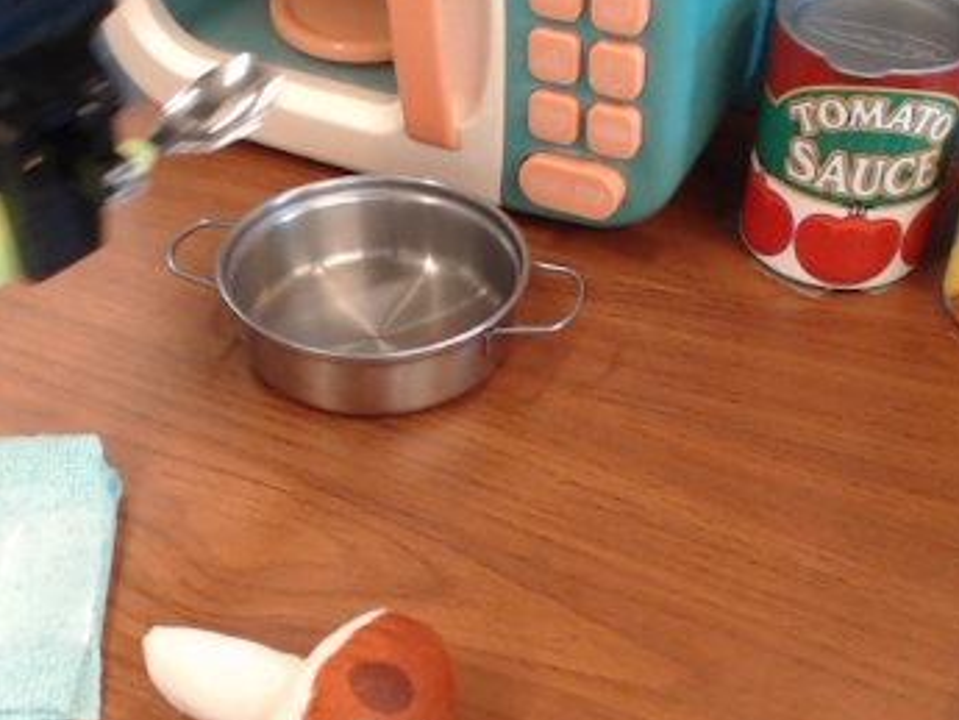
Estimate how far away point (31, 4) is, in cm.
42.8
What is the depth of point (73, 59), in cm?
43.0
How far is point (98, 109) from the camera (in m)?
0.415
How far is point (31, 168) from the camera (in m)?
0.437
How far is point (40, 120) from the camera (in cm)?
43.3
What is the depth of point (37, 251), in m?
0.460
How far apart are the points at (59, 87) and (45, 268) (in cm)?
6.0
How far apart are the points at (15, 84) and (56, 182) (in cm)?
3.0
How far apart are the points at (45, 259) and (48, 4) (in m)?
0.068
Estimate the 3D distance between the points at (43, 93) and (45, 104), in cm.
0.3
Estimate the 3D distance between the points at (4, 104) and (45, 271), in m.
0.045
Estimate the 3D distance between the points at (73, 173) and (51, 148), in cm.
0.9
